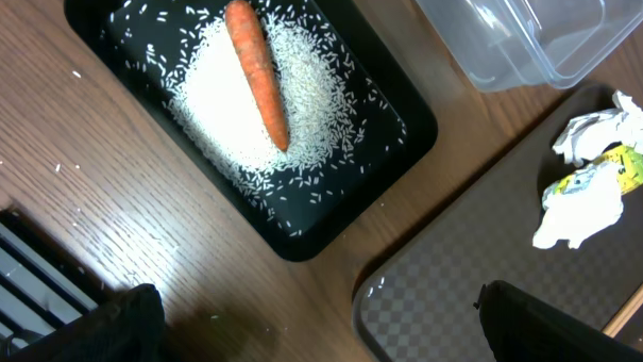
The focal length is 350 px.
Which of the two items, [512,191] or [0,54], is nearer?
[0,54]

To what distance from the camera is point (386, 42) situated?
0.340 metres

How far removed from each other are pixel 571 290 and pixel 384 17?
38.4cm

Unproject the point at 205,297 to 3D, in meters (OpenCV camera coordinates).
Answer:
(-0.105, 0.105, 0.312)

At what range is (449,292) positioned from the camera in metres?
0.371

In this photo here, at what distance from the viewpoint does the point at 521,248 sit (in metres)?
0.391

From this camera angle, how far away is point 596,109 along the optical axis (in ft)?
1.326

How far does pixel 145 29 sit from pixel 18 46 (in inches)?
3.69

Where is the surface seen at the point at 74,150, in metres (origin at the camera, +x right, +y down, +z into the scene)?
(-0.202, -0.025, 0.279)

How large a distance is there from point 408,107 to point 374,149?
5.2 cm

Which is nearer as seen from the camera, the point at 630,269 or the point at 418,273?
the point at 418,273

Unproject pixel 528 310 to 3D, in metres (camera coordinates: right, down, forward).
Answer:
(0.046, 0.029, 0.076)

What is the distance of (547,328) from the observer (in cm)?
7.0

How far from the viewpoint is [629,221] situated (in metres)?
0.430

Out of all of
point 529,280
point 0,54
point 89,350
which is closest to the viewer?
point 89,350

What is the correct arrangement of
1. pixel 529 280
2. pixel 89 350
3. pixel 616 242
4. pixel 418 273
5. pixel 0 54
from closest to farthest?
pixel 89 350 < pixel 0 54 < pixel 418 273 < pixel 529 280 < pixel 616 242

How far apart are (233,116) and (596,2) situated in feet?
1.162

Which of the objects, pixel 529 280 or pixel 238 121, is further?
pixel 529 280

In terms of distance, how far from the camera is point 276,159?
0.317 metres

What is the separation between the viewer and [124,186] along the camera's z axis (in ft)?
0.950

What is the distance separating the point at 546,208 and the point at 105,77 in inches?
17.90

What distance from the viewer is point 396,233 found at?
0.354 m

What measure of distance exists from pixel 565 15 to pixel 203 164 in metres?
0.389
